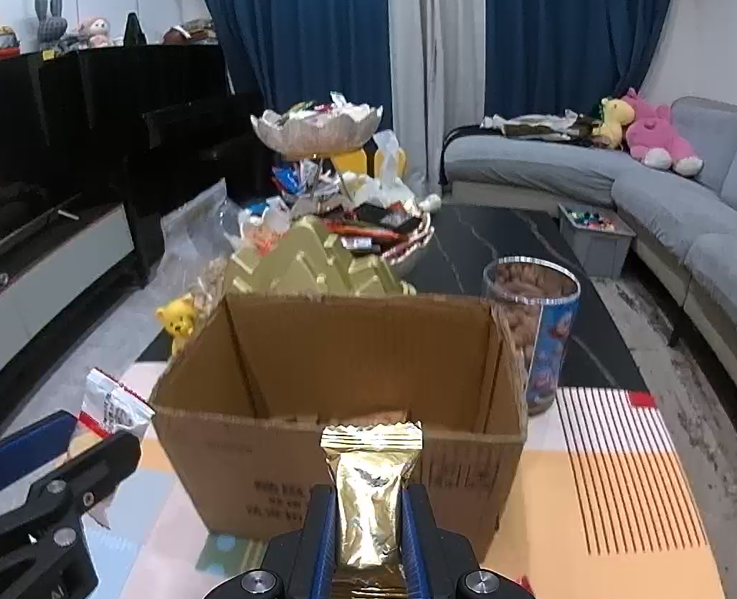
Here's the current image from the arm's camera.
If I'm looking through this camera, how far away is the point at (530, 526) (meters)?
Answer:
0.32
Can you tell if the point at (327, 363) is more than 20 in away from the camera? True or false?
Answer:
False.
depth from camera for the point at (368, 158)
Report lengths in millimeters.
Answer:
1356
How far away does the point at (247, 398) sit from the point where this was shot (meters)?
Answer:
0.41
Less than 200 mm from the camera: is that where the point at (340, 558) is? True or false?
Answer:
True.
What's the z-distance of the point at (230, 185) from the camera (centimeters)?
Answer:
214
